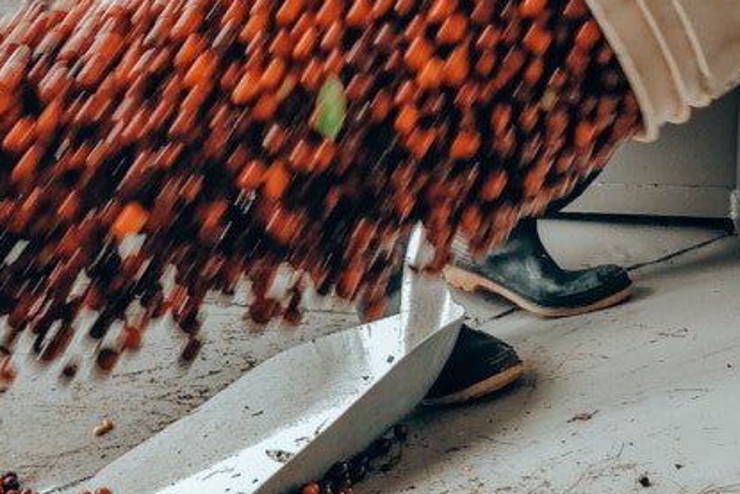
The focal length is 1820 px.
Quick check: width of the black rubber boot at (537, 279)? Measure in meters. Round it. Format: JSON
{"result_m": 0.1}

